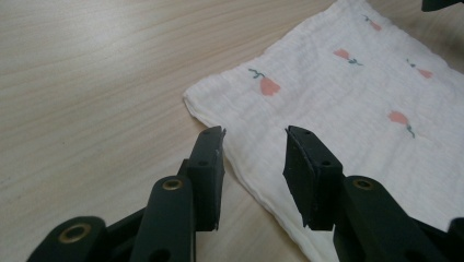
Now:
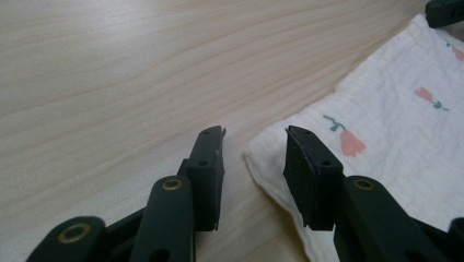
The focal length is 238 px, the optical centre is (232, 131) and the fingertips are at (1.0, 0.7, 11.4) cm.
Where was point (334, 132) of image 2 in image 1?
[255, 79]
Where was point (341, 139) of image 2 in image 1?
[261, 83]
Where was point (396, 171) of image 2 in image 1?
[309, 106]
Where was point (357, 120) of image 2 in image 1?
[275, 70]
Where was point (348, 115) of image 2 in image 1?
[268, 67]
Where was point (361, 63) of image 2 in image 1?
[288, 33]
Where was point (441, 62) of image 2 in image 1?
[361, 31]
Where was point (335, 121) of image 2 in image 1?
[257, 72]
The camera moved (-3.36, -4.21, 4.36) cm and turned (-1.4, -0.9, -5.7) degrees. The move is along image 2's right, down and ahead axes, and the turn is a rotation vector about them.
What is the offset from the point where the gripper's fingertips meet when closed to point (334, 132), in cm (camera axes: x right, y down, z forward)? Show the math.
Match in image 1: (255, 79)
Lens distortion: small
Corrected for the turn = (255, 79) rotated by (1.4, 0.9, 5.7) degrees = (264, 76)
Shift in x = 264 - 334 = -70 px
Pixels from centre = 264 - 232 = 32 px
Depth = (focal length · move right - pixels from centre · move ahead) / shift = (238 · (-3.36) - 32 · 4.36) / (-70) = (-799.68 - 139.52) / (-70) = -939.2 / (-70) = 13.4 cm
Right of the camera = (x - centre x) · depth / focal length = (334 - 232) · 13.4 / 238 = 5.7 cm
Down from the camera = (y - centre y) · depth / focal length = (132 - 131) · 13.4 / 238 = 0.1 cm
From the fingertips = (right, down, depth) - fingertips = (5.7, 0.1, 13.4) - (1.0, 0.7, 11.4) = (4.7, -0.6, 2.0) cm
Between the fingers? no
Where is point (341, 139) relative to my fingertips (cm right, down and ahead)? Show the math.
Match in image 1: (261, 83)
Lens distortion: small
Corrected for the turn = (261, 83) rotated by (1.4, 0.9, 5.7) degrees = (270, 80)
Shift in x = 270 - 341 = -71 px
Pixels from centre = 270 - 232 = 38 px
Depth = (focal length · move right - pixels from centre · move ahead) / shift = (238 · (-3.36) - 38 · 4.36) / (-71) = (-799.68 - 165.68) / (-71) = -965.36 / (-71) = 13.6 cm
Right of the camera = (x - centre x) · depth / focal length = (341 - 232) · 13.6 / 238 = 6.2 cm
Down from the camera = (y - centre y) · depth / focal length = (139 - 131) · 13.6 / 238 = 0.5 cm
From the fingertips = (right, down, depth) - fingertips = (6.2, 0.5, 13.6) - (1.0, 0.7, 11.4) = (5.2, -0.2, 2.2) cm
Between the fingers? no
